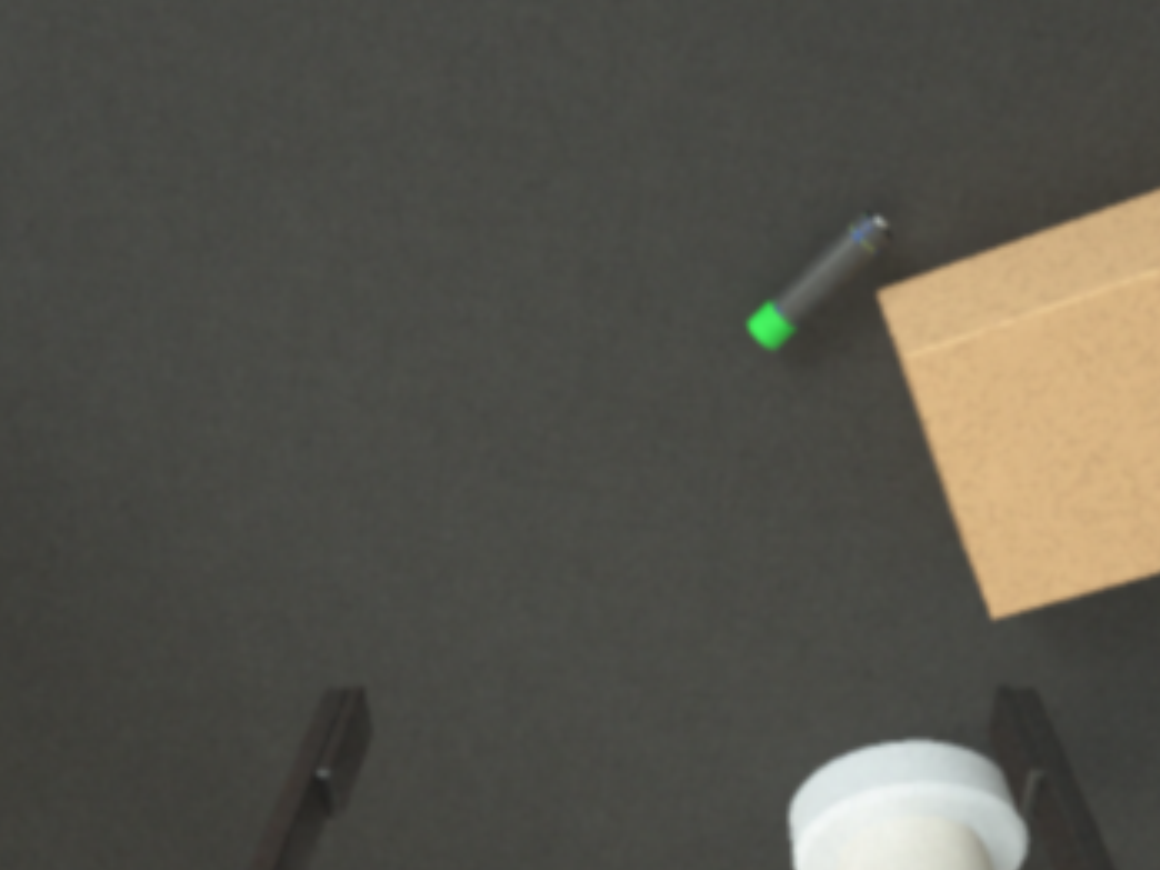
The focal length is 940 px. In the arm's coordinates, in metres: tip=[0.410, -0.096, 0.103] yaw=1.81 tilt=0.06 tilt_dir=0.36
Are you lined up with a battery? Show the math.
Battery: at (821, 278)
Spot straight below the gripper: (674, 269)
Offset right in the picture ≈ 0.039 m
Offset up in the picture ≈ 0.002 m
Picture right, in the arm's axes = (cos(yaw), sin(yaw)) = (cos(1.81), sin(1.81)) = (-0.237, 0.972)
Picture up, in the arm's axes = (-sin(yaw), cos(yaw)) = (-0.972, -0.237)
Move = offset right · picture right + offset up · picture up = 0.039 · (-0.237, 0.972) + 0.002 · (-0.972, -0.237) = (-0.011, 0.037) m
Goal = tip + move = (0.410, -0.096) + (-0.011, 0.037) = (0.399, -0.059) m
Length of the move = √((-0.011)² + 0.037²) = 0.039 m
Lined up (within 0.02 m)? 0.039 ≥ 0.02, so no
